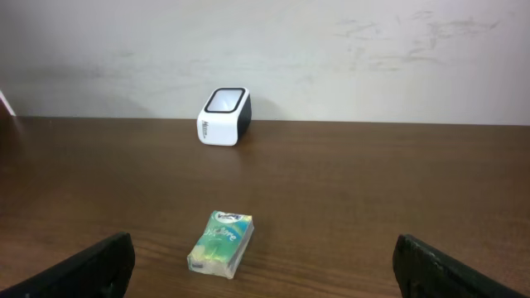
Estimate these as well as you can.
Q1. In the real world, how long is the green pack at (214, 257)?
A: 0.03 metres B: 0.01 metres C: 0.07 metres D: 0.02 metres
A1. C

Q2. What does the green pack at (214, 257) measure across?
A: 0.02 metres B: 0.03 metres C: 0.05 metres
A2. C

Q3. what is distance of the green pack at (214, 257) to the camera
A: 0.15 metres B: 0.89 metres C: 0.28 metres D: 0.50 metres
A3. C

